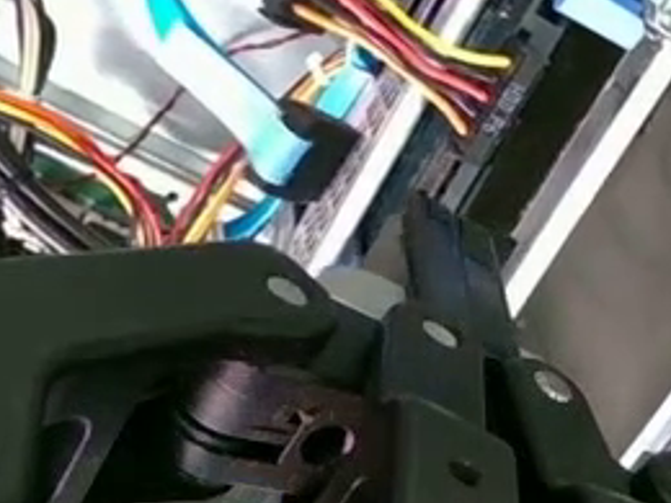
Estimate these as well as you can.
1. Find the real distance, not the image one, between the spot at (254, 99) and the spot at (628, 86).
1. 5 cm 2. 9 cm
2
2. What's the depth to the spot at (628, 86)?
1. 10 cm 2. 21 cm
2
3. How far does the spot at (254, 99) lie from the point of view of this shot?
1. 8 cm 2. 4 cm 3. 16 cm
3
4. In this picture, how far from the camera is the spot at (434, 432)?
1. 4 cm 2. 10 cm 3. 6 cm
2
5. what is distance of the spot at (393, 300) to the camera
1. 14 cm 2. 6 cm
1
6. The spot at (615, 153) or the spot at (42, 362): which one is nearer the camera?
1. the spot at (42, 362) 2. the spot at (615, 153)
1
7. Depth to the spot at (620, 16), please.
1. 19 cm 2. 11 cm 3. 32 cm
1
